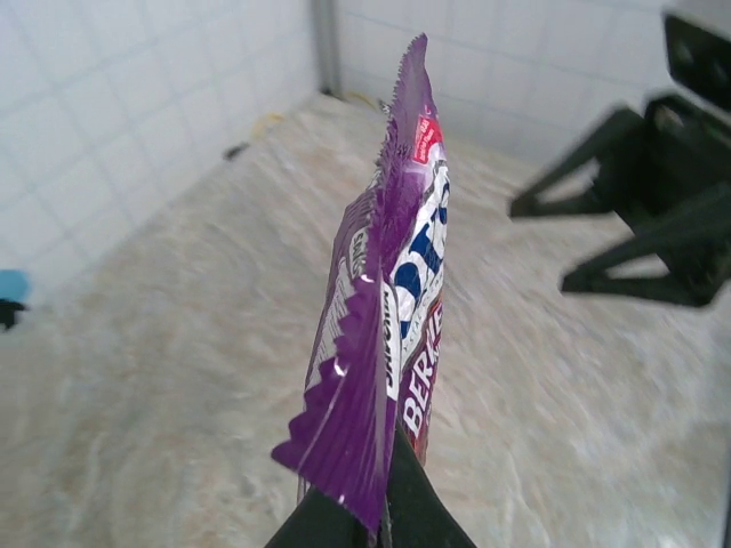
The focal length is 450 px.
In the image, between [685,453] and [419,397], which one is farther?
[685,453]

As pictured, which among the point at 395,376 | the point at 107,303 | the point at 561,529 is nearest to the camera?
the point at 395,376

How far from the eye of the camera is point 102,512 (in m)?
0.393

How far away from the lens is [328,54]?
79.6cm

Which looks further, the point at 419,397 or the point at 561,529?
the point at 561,529

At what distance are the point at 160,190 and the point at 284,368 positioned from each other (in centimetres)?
35.4

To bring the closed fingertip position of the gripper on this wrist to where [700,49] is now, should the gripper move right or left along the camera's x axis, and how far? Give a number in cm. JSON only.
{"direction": "right", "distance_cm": 14.2}

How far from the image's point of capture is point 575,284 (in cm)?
20.9

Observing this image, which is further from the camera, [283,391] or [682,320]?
[682,320]

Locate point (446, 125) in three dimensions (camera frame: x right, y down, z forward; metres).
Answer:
(0.144, -0.266, 0.787)

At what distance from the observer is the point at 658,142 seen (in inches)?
8.81

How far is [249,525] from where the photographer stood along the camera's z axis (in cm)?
38.2

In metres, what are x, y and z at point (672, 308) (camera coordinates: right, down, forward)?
(0.347, 0.037, 0.499)

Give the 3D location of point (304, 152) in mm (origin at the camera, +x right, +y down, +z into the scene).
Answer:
(-94, -195, 704)

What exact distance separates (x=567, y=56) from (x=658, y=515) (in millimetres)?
552

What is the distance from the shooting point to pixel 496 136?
0.745 metres

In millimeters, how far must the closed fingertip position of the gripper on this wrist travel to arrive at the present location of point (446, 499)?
342

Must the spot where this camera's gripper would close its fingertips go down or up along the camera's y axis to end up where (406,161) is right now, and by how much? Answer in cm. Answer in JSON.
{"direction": "up", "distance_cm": 6.4}

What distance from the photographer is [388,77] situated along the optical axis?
2.584ft

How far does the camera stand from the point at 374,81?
0.811m

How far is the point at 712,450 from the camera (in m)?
0.405

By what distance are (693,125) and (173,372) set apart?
1.577ft

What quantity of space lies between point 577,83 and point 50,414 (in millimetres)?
760

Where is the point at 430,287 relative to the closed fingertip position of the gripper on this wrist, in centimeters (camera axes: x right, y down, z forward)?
(1.7, -3.0, 2.7)

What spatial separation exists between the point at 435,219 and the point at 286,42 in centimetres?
73.1

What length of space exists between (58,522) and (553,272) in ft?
1.847

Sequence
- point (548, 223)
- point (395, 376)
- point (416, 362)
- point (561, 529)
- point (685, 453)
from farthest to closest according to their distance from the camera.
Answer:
point (548, 223)
point (685, 453)
point (561, 529)
point (416, 362)
point (395, 376)
